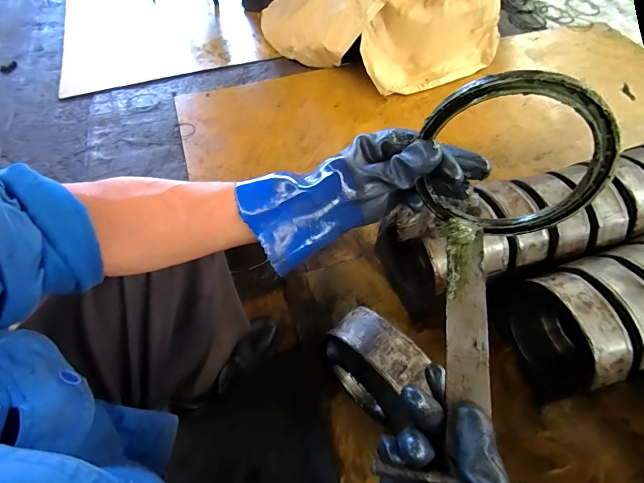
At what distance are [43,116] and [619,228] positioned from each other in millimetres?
1878

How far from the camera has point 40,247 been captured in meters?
0.290

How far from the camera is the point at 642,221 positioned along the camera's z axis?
0.807m

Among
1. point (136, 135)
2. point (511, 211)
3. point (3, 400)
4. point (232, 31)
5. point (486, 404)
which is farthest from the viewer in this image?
point (232, 31)

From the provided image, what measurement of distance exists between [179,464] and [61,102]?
141.1 cm

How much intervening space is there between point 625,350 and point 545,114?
106.8cm

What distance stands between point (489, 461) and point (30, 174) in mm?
428

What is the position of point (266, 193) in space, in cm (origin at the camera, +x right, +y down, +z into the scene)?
(-5.5, -4.8, 35.0)

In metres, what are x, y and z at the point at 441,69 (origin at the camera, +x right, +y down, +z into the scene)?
(0.487, -0.704, 1.441)

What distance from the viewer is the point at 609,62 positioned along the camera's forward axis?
5.270ft

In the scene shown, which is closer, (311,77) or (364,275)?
(364,275)

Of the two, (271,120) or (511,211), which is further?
(271,120)

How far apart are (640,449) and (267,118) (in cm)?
138.6

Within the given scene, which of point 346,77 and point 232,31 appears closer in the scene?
point 346,77

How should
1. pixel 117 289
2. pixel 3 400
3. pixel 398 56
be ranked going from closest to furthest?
pixel 3 400 → pixel 117 289 → pixel 398 56

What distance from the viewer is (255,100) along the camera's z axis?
1.378 m

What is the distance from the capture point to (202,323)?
462mm

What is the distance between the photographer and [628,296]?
0.654 metres

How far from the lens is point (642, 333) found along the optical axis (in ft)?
2.052

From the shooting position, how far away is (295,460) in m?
0.706

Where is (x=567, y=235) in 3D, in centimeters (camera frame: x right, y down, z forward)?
(53.5, -1.2, 76.7)

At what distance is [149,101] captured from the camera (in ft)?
4.530

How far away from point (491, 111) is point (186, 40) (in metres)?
1.645
